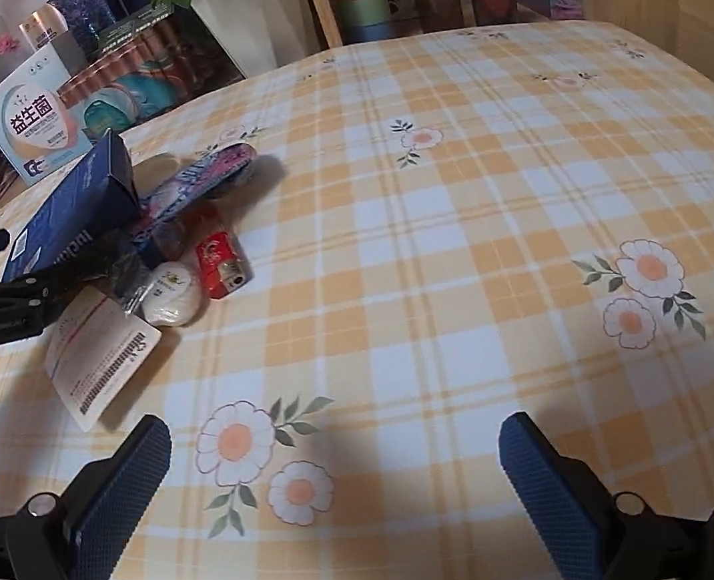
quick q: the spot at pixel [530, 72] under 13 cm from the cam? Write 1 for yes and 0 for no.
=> 0
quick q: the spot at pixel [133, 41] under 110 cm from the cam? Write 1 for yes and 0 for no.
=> 1
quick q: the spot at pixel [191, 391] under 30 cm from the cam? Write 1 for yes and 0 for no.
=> 1
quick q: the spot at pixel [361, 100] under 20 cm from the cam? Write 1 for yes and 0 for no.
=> 0
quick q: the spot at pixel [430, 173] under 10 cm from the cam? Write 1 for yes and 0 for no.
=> 0
